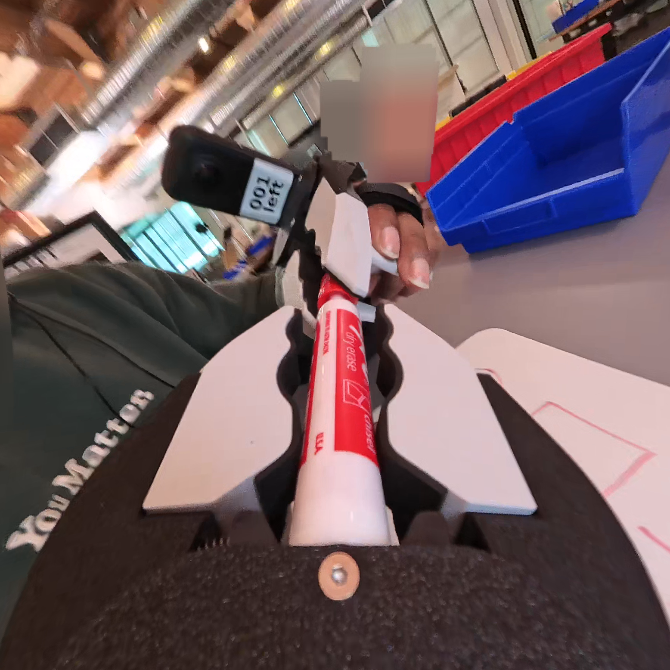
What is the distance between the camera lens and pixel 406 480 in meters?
0.068

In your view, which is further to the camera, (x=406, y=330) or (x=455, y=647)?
(x=406, y=330)

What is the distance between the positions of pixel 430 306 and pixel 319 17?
5629mm

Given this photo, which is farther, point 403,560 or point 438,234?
point 438,234

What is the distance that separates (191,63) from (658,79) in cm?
536.4

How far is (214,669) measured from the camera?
0.042 meters

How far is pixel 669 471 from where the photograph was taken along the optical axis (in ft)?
0.500

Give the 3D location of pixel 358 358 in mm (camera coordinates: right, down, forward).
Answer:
(7, 7, 100)

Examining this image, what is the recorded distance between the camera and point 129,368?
12.34 inches

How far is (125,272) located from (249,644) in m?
0.414

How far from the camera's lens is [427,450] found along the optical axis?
0.237 feet

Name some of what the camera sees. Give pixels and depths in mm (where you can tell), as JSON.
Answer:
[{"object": "whiteboard", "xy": [597, 411], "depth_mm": 194}, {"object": "red bin", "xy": [521, 98]}, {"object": "cap", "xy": [330, 284], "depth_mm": 149}, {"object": "red-and-white dry-erase marker", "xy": [342, 425], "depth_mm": 75}]

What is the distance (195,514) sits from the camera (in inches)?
2.43

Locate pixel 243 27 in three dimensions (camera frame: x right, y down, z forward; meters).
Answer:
(-1.150, -3.889, 4.394)

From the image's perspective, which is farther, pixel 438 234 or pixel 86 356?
pixel 438 234

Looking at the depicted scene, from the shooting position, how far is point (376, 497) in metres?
0.064

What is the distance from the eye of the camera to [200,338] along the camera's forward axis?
40.5 cm

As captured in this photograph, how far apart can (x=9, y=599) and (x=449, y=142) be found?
0.880m
